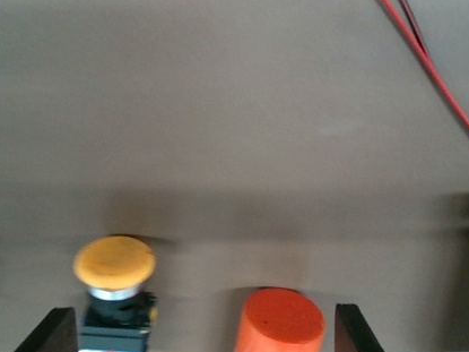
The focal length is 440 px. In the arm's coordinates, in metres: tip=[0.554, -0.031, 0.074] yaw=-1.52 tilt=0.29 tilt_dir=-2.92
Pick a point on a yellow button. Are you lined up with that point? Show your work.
Yellow button: pixel (118, 262)
Where the gripper would land: (209, 207)
Offset right in the image ≈ -0.048 m
Offset up in the image ≈ -0.017 m
Image right, in the arm's axes = (cos(yaw), sin(yaw)) = (cos(-1.52), sin(-1.52)) = (0.051, -0.999)
Image up, in the arm's axes = (-sin(yaw), cos(yaw)) = (0.999, 0.051)
Move = offset right × image right + offset up × image up = -0.048 × (0.051, -0.999) + (-0.017) × (0.999, 0.051) = (-0.019, 0.047) m
Goal = tip + move = (0.554, -0.031) + (-0.019, 0.047) = (0.535, 0.016) m
Distance to move = √((-0.019)² + 0.047²) = 0.051 m
Lined up (within 0.02 m)? 0.051 ≥ 0.02, so no
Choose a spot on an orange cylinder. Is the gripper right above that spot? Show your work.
Orange cylinder: pixel (281, 329)
Where the gripper would land: (209, 207)
Offset right in the image ≈ 0.036 m
Offset up in the image ≈ -0.056 m
Image right, in the arm's axes = (cos(yaw), sin(yaw)) = (cos(-1.52), sin(-1.52)) = (0.051, -0.999)
Image up, in the arm's axes = (-sin(yaw), cos(yaw)) = (0.999, 0.051)
Move = offset right × image right + offset up × image up = 0.036 × (0.051, -0.999) + (-0.056) × (0.999, 0.051) = (-0.054, -0.039) m
Goal = tip + move = (0.554, -0.031) + (-0.054, -0.039) = (0.500, -0.070) m
Distance to move = √((-0.054)² + (-0.039)²) = 0.067 m
Lined up (within 0.02 m)? 0.067 ≥ 0.02, so no
